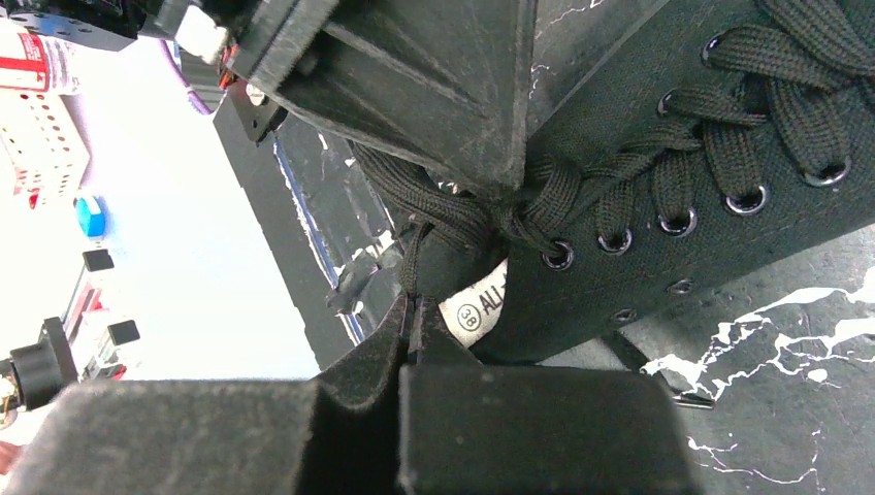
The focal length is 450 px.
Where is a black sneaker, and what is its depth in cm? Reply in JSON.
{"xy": [703, 152], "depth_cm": 11.3}
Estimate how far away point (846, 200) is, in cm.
10.6
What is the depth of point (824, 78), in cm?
9.9
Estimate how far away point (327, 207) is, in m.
0.293
